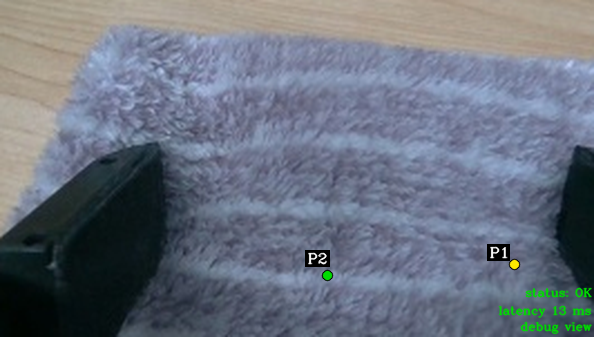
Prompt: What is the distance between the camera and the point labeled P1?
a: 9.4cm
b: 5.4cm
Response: a

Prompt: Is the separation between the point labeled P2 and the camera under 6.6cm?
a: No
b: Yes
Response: a

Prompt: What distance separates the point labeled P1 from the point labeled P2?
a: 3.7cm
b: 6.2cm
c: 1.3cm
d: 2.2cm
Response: a

